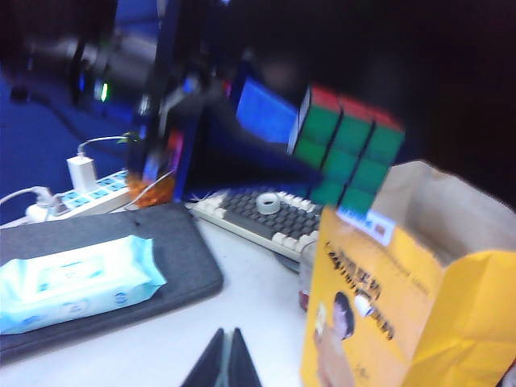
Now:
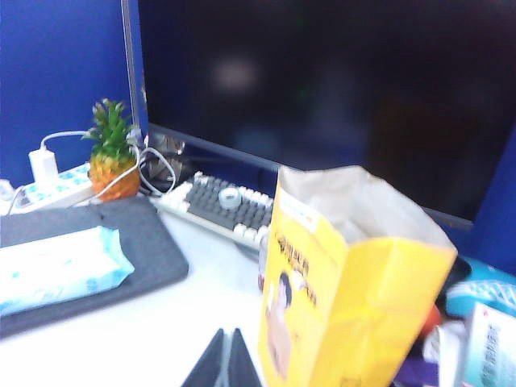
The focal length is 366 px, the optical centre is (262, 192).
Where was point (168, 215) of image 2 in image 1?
[204, 222]
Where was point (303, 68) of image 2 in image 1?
[349, 57]
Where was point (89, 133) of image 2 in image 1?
[125, 138]
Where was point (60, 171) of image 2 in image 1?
[98, 177]
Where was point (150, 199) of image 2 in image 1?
[186, 205]
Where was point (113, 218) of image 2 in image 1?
[148, 226]
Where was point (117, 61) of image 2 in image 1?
hidden
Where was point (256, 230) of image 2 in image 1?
[297, 240]
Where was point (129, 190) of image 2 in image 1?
[165, 196]
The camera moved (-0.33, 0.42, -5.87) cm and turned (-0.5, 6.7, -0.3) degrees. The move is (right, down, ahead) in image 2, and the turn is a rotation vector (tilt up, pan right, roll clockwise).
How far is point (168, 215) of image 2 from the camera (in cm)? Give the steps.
In image 1: (204, 222)
Lens distortion: small
Without the rotation = (204, 222) rotated by (0.5, -6.7, 0.3) degrees = (159, 219)
Shift in x = 159 - 168 = -9 px, too small to triangulate
Depth by eye ≈ 81.2 cm
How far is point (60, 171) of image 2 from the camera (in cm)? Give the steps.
In image 1: (98, 177)
Lens distortion: small
Without the rotation = (98, 177) rotated by (0.5, -6.7, 0.3) degrees = (44, 172)
Shift in x = 44 - 60 = -16 px
Pixels from centre = 44 - 262 = -218 px
Depth = (focal length · move right - pixels from centre · move ahead) / shift = (366 · (-0.33) - (-218) · (-5.87)) / (-16) = (-120.78 - 1279.66) / (-16) = -1400.44 / (-16) = 87.5 cm
